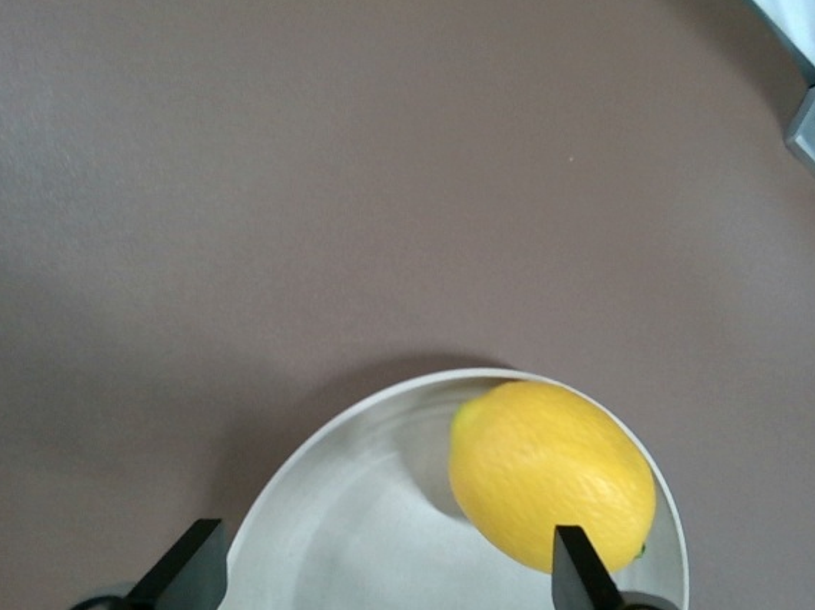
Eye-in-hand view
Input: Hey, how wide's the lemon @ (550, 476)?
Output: Roughly 3 inches.
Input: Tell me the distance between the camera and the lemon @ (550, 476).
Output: Roughly 7 inches.
